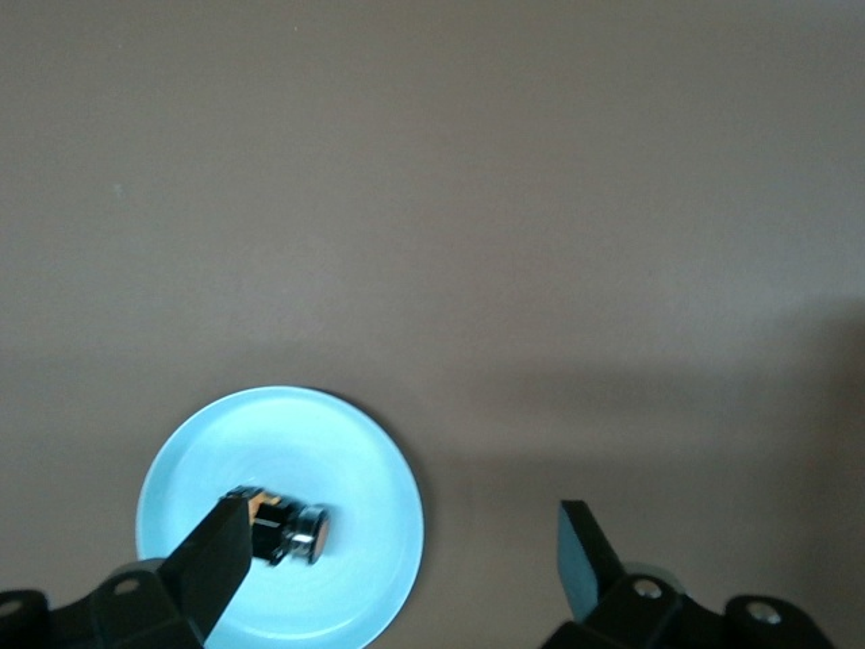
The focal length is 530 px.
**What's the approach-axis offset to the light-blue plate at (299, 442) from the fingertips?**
Approximately 0.186 meters.

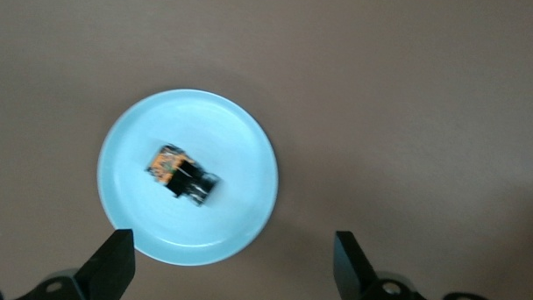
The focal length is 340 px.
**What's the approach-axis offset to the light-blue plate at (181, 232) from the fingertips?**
Approximately 0.203 meters.

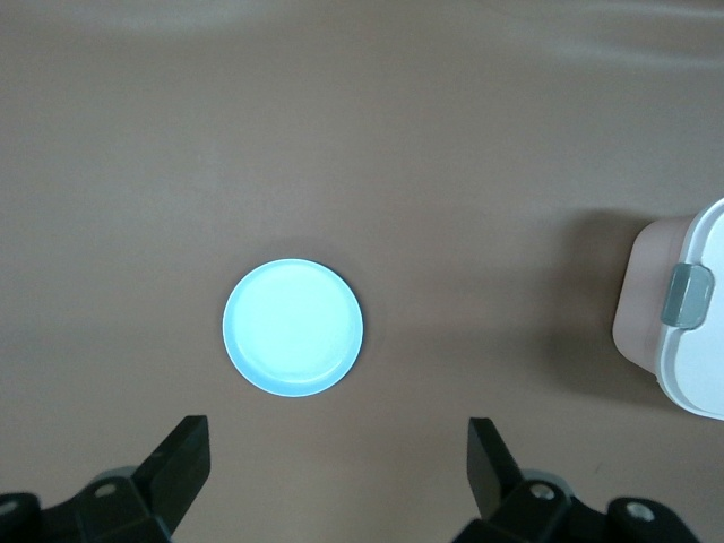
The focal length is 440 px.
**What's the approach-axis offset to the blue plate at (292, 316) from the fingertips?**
Approximately 0.430 meters.

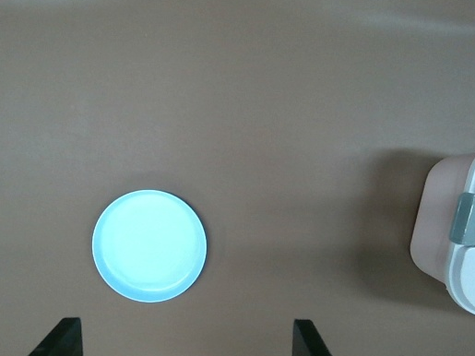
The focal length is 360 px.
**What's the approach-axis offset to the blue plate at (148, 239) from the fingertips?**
Approximately 0.430 meters.

